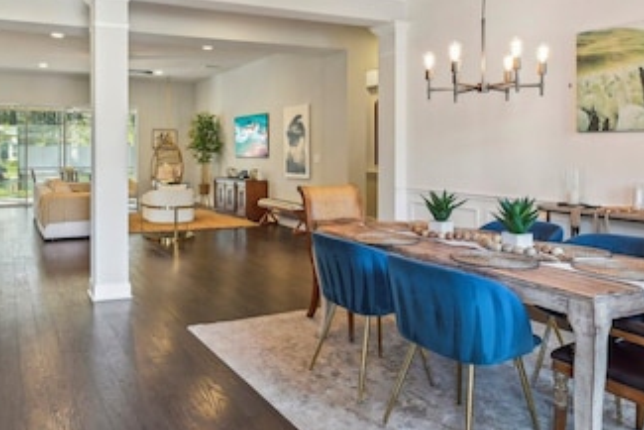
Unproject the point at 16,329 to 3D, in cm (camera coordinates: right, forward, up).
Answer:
(-227, 365, -86)

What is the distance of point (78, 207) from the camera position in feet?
23.7

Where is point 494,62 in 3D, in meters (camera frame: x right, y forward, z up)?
(1.55, 5.25, 1.46)

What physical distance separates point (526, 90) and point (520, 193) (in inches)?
36.0

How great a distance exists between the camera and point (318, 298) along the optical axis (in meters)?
4.39

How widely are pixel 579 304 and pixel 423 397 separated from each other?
3.75ft

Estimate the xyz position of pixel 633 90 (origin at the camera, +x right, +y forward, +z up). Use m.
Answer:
(2.20, 4.33, 0.95)

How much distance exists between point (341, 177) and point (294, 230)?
1.19 m

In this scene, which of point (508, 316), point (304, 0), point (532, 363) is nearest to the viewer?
point (508, 316)

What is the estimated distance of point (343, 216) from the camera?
4.68 metres

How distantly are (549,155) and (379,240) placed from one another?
228 centimetres

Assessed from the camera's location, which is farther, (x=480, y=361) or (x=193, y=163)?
(x=193, y=163)

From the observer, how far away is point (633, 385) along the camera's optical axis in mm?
2400

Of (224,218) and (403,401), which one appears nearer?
(403,401)

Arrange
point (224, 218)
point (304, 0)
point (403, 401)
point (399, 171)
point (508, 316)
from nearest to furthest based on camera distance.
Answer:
point (508, 316) < point (403, 401) < point (304, 0) < point (399, 171) < point (224, 218)

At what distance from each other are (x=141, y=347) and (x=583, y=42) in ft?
13.5

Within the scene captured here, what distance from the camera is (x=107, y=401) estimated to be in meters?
2.78

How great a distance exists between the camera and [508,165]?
523 cm

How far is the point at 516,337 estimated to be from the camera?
2540 mm

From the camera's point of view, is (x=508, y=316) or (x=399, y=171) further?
(x=399, y=171)

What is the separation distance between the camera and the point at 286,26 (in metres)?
6.96

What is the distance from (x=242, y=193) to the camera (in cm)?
1007

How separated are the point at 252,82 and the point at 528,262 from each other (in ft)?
27.6
